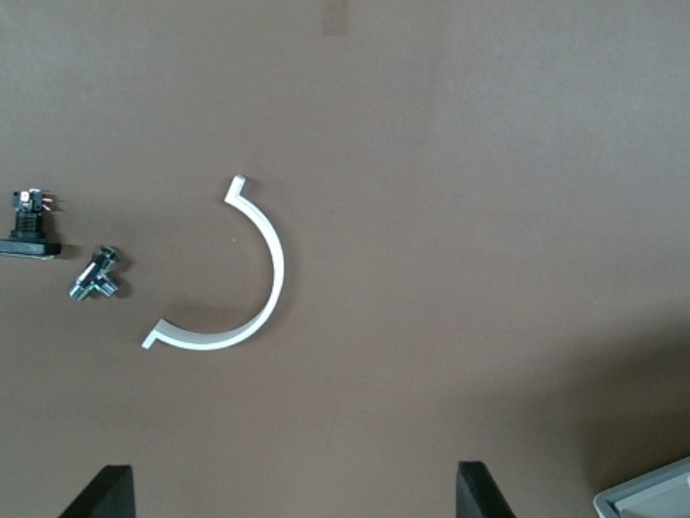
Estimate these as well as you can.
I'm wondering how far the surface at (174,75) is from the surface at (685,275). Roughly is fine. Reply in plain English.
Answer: Roughly 534 mm.
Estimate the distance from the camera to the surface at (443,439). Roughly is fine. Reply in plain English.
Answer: Its depth is about 586 mm.
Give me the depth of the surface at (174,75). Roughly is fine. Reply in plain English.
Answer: Roughly 500 mm from the viewpoint.
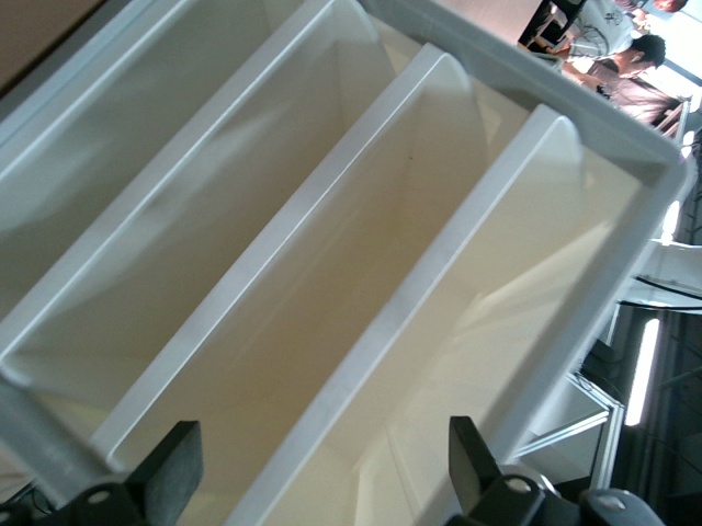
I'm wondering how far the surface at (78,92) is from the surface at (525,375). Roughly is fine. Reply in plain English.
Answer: Roughly 261 mm.
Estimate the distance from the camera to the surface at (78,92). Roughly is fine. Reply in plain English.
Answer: Its depth is about 222 mm.
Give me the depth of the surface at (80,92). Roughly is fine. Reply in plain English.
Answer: Roughly 222 mm from the viewpoint.
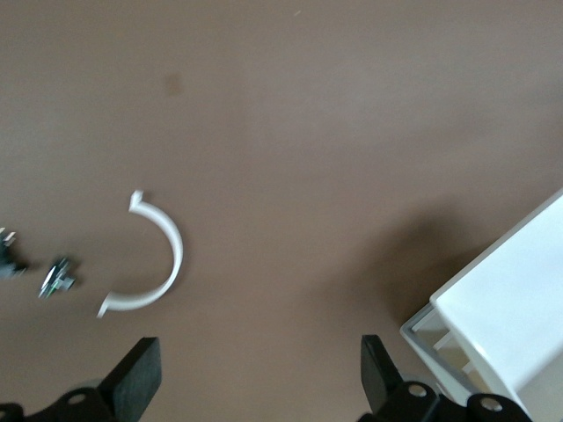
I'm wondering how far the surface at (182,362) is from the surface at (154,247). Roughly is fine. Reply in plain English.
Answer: Roughly 203 mm.
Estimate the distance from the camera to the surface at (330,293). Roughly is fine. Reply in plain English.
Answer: Its depth is about 597 mm.
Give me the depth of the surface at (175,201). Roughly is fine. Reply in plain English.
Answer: Roughly 525 mm from the viewpoint.
